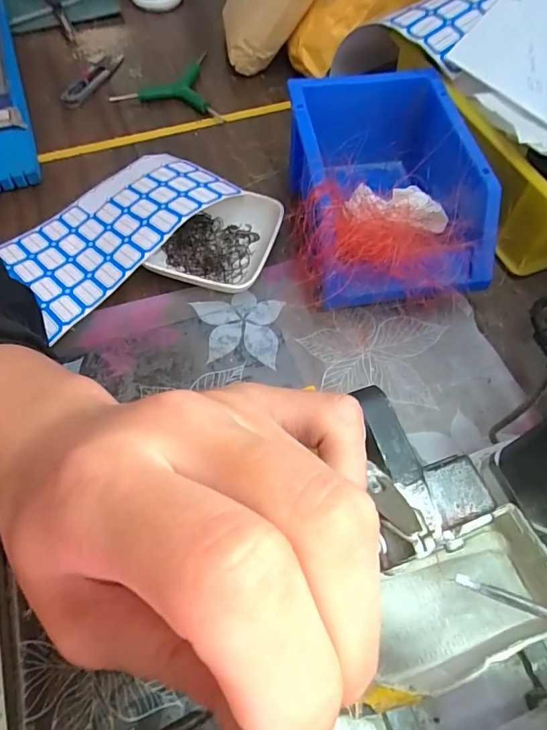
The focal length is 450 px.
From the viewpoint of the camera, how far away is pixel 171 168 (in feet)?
1.289

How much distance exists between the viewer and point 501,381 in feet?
1.029

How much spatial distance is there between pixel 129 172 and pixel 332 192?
8.09 inches

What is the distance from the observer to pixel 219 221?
0.383 meters

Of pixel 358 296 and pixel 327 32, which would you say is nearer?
pixel 358 296

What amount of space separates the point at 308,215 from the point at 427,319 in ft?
0.404

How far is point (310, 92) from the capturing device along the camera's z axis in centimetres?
35.8

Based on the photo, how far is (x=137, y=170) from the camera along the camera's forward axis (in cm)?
39.8

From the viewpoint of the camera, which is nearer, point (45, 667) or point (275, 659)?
point (275, 659)

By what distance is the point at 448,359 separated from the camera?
325 millimetres

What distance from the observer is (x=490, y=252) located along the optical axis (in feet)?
1.009

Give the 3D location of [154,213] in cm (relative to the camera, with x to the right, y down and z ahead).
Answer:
(-9.2, -11.7, 35.0)

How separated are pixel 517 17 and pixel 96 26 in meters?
0.466

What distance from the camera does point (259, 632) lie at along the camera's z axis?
6.2 cm

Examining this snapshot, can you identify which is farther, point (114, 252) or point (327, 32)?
point (327, 32)

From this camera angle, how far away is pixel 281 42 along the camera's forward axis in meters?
0.470

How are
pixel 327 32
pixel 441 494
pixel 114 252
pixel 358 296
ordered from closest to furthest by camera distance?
pixel 441 494, pixel 358 296, pixel 114 252, pixel 327 32

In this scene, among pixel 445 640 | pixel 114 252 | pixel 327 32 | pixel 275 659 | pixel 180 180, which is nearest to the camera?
pixel 275 659

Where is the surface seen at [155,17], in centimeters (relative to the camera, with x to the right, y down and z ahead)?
(-14.9, -43.7, 56.6)

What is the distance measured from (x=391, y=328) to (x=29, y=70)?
51.1cm

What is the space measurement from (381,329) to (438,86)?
0.649 ft

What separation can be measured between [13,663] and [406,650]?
197 millimetres

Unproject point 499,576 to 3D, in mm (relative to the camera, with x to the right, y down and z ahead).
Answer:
(115, 108, 230)
